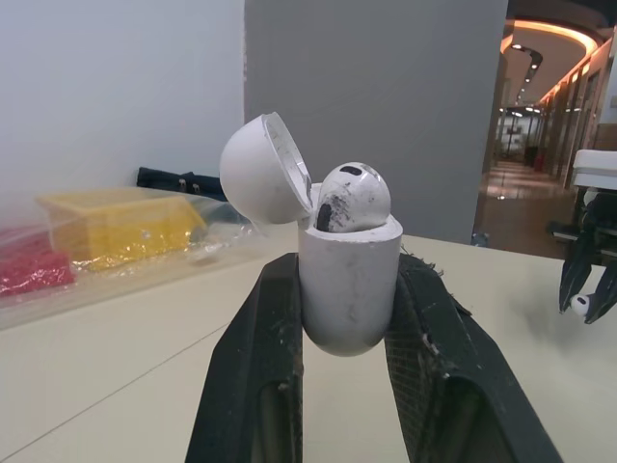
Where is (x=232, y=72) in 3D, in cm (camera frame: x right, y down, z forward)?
(-17.4, -36.3, 86.3)

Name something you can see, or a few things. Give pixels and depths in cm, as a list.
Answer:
- lid [258,169]: 7.0 cm
- earbud case [349,290]: 7.1 cm

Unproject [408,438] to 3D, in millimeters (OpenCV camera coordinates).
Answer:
(19, 39, 71)

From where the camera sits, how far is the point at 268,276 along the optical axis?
0.08 metres

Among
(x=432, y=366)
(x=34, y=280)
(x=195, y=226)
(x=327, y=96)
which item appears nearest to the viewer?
(x=432, y=366)

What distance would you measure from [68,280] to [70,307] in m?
0.04

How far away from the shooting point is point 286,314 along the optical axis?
6.8cm

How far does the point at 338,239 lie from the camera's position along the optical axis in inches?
2.71

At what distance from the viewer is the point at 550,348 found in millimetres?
309

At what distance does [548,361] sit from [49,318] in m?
0.43

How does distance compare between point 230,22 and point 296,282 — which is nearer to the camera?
point 296,282

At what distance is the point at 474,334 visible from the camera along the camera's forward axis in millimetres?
64

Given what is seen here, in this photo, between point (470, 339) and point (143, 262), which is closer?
point (470, 339)

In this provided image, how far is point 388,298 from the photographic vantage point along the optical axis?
0.247 feet

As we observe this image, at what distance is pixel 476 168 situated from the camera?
0.81 m

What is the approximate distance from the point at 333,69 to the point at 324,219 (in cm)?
81.8

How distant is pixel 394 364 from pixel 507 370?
0.072 feet

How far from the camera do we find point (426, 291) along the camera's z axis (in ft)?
0.24
